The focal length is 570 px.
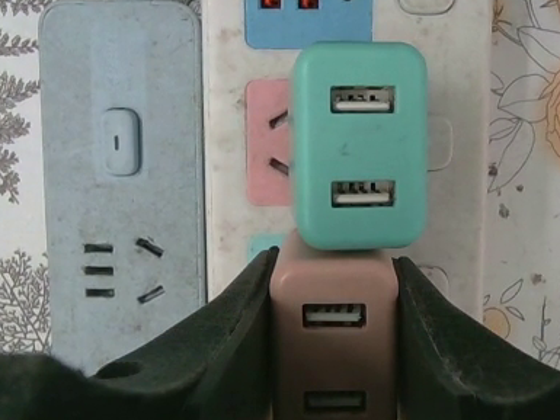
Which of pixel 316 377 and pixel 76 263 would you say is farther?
pixel 76 263

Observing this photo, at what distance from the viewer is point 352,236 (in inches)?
4.30

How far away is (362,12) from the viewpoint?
5.82 inches

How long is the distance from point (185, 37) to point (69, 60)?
0.03m

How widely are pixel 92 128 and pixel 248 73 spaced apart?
45 millimetres

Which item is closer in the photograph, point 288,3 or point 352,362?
point 352,362

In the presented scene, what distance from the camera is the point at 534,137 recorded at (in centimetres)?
17.8

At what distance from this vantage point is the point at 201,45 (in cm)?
15.6

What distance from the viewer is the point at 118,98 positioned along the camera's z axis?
0.522 ft

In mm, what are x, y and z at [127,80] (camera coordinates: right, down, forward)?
(-41, -35, 158)

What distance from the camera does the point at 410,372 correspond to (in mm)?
78

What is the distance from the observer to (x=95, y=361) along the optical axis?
17.0 centimetres

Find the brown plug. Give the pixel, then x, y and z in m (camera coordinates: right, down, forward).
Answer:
(333, 356), at (0.011, 0.029, 0.112)

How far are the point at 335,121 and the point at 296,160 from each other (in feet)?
0.04

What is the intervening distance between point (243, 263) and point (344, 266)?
2.15 inches

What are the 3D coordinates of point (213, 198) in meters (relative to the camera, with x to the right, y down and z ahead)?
(-0.018, -0.003, 0.159)

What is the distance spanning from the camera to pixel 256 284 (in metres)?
0.12

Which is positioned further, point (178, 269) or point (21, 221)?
point (21, 221)
